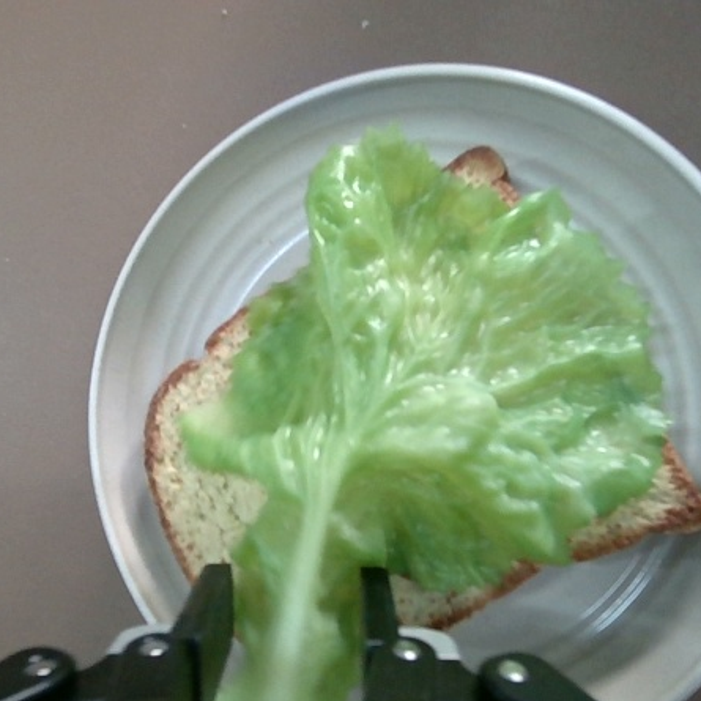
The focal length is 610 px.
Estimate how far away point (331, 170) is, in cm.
15.3
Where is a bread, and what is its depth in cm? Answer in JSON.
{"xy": [205, 508], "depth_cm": 18.9}
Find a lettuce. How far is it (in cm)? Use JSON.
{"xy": [440, 402], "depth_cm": 14.3}
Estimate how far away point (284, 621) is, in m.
0.136
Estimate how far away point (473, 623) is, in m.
0.174
